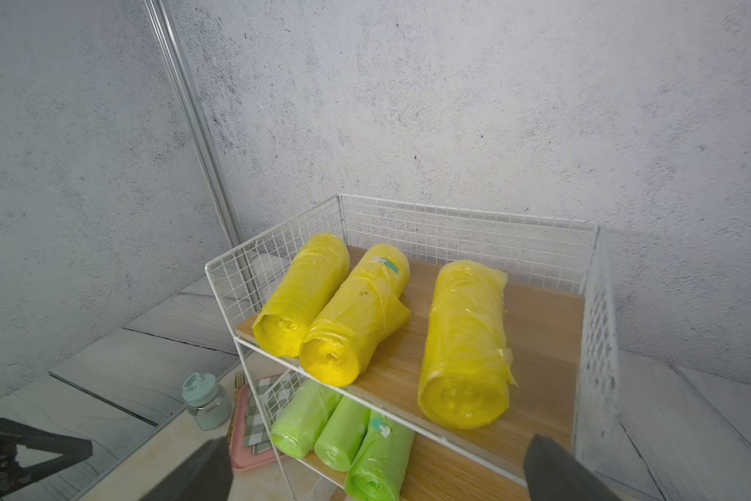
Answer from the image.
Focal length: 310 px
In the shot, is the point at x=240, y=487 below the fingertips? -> yes
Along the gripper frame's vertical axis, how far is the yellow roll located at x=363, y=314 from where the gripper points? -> down 4.9 cm
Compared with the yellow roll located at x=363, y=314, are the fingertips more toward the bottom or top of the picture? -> bottom
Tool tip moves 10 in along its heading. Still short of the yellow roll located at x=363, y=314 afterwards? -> no
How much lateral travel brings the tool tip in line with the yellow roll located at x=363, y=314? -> left 1.5 cm
